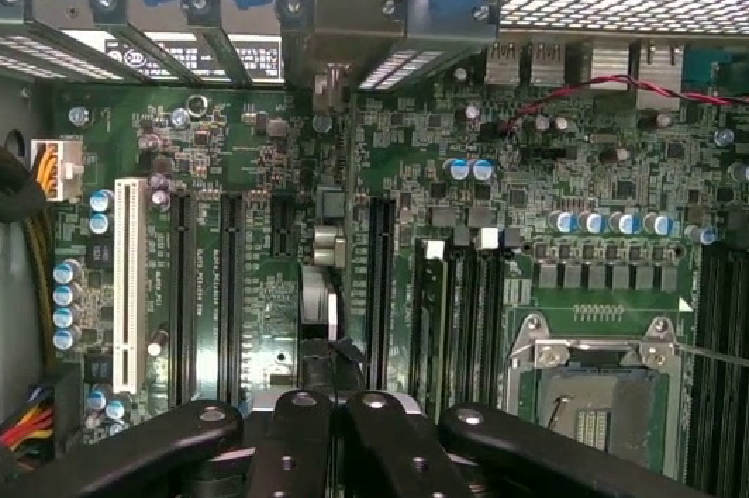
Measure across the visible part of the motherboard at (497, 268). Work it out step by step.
Real size ≈ 28.9 cm
Edges: (56, 239), (743, 285)
Size in pixels = sqrt((743 - 56)^2 + (285 - 239)^2) = 689 px
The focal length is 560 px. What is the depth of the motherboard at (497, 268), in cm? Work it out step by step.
Depth = focal length * real size / size in pixels = 560 * 28.9 / 689 = 23.5 cm
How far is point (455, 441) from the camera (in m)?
0.095
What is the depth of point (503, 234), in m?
0.215
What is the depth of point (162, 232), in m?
0.229
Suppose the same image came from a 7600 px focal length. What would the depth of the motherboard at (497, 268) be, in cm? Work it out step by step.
Depth = focal length * real size / size in pixels = 7600 * 28.9 / 689 = 318.8 cm
